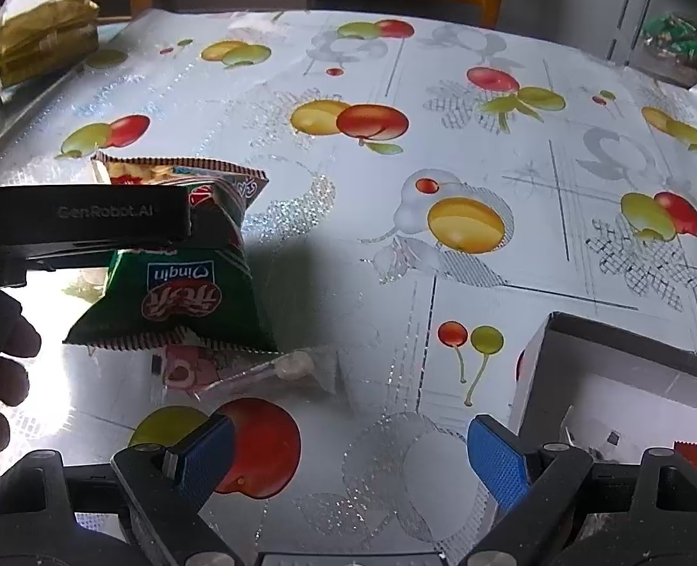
Give an estimate of the distance between the chip bag seen at x=177, y=280 and the open box seen at x=657, y=376. Give it in metres.
Answer: approximately 0.265 m
Give an estimate of the distance between the surface at x=573, y=180 and the table seen at x=536, y=139. Give it in metres.
Answer: approximately 0.057 m
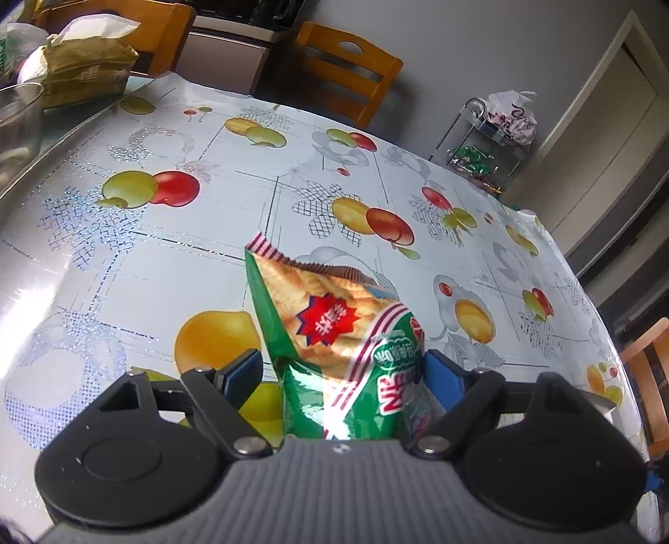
Give an estimate of the distance between the surface at x=388, y=58 and the chip bag seen at x=335, y=335. Give it in metres.
Answer: approximately 1.253 m
Give an estimate of the distance between the surface at x=583, y=180 and the surface at x=228, y=241. Give it in metres.
Answer: approximately 2.511 m
